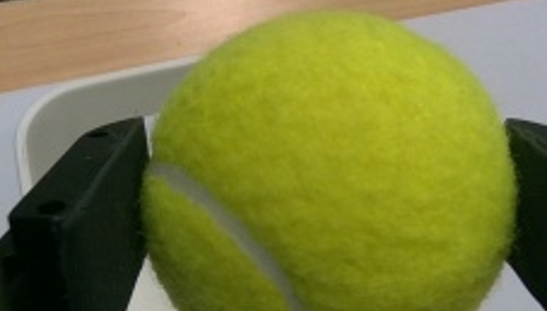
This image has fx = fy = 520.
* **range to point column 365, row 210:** 2.4 inches
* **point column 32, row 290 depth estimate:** 2.7 inches
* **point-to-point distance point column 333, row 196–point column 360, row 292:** 0.5 inches
